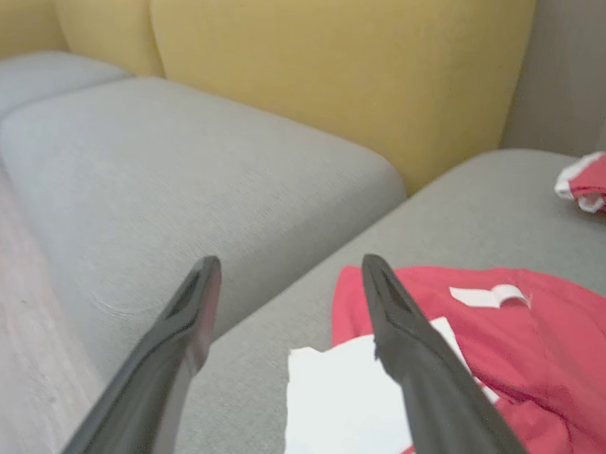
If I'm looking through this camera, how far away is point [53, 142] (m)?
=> The camera is 0.769 m from point [53, 142].
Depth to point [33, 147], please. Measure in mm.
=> Roughly 786 mm.
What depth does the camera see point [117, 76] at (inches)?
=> Point [117, 76] sits about 53.6 in away.
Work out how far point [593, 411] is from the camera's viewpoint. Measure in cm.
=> The camera is 20.4 cm from point [593, 411].
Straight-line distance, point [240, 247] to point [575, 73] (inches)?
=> Just about 29.2 in.
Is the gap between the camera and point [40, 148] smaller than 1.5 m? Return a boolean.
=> True
